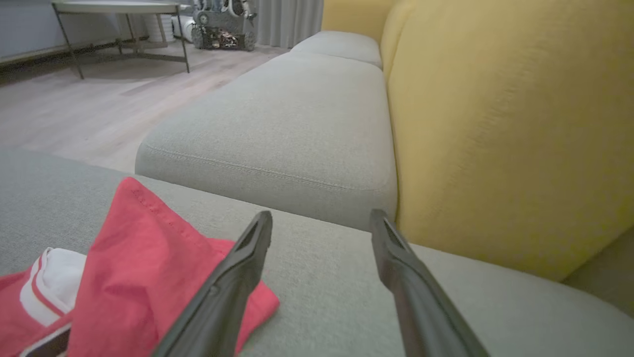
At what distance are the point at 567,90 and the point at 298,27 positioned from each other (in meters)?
3.523

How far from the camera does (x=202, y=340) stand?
5.6cm

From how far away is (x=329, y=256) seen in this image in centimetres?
27.5

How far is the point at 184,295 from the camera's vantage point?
152 millimetres

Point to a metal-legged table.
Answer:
(119, 7)

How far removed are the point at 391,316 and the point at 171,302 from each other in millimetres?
181

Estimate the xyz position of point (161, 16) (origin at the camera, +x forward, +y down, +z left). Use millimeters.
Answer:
(2497, -1932, 1648)

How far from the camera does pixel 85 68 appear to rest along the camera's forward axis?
1809 mm

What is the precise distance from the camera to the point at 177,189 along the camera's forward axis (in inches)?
14.28

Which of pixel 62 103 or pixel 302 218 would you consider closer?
pixel 302 218

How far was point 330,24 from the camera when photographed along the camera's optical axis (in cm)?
231.1

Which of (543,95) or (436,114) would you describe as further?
(436,114)

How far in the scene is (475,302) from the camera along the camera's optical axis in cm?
25.2

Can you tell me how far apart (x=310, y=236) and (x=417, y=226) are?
23.5 cm

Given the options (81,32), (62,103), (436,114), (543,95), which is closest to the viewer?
(543,95)

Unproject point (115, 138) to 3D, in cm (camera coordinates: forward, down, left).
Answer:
(109.8, -27.5, 92.8)

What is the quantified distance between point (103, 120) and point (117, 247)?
1.488 metres

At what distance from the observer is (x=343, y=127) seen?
57.9cm
